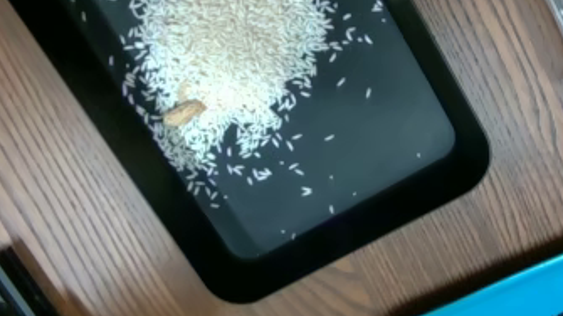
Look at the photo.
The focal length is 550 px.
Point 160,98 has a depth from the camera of 34.2 cm.
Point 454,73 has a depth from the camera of 32.8 cm.
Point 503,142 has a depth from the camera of 33.8 cm.
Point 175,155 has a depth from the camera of 35.3 cm.
